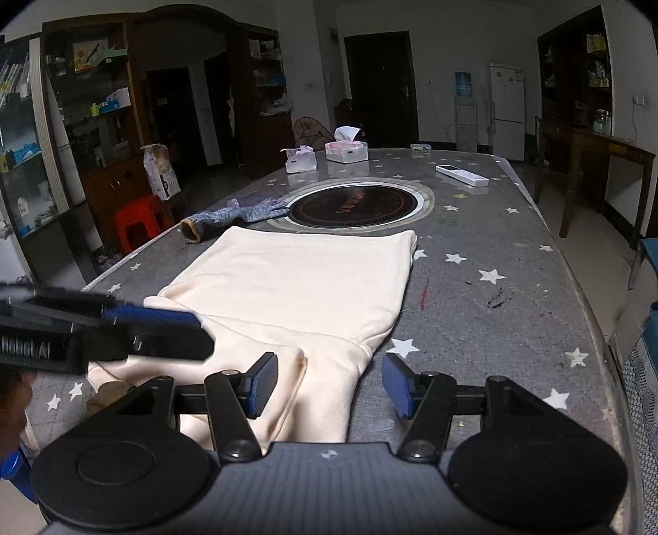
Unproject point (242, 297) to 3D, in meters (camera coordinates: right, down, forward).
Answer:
(-0.091, 0.013, 0.314)

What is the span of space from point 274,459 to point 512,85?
15.554ft

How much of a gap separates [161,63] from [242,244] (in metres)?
5.015

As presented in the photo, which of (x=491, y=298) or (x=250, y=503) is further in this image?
(x=491, y=298)

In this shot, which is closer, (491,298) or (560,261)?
(491,298)

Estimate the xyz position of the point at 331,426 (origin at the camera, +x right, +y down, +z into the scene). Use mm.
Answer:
(2, 88, 175)

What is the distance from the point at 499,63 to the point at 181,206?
4601 millimetres

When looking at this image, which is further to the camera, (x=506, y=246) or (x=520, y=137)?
(x=520, y=137)

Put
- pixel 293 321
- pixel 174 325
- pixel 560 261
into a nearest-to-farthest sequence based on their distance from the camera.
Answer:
pixel 174 325 < pixel 293 321 < pixel 560 261

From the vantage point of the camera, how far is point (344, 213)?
1.673 feet

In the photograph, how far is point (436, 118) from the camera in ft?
13.216

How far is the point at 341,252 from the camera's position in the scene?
0.366 metres

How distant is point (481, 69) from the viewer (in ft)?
10.709

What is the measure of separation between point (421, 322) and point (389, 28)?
16.874 ft

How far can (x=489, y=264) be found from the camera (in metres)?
0.322

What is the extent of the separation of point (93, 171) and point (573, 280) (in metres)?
2.479

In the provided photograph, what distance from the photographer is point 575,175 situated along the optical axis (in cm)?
141.0

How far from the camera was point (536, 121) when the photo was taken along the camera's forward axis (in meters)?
3.219

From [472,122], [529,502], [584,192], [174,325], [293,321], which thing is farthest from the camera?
[472,122]

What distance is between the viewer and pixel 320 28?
318.7 cm

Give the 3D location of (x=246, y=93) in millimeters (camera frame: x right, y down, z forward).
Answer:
(-1047, -2422, 3231)

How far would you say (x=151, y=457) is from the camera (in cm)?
4.6
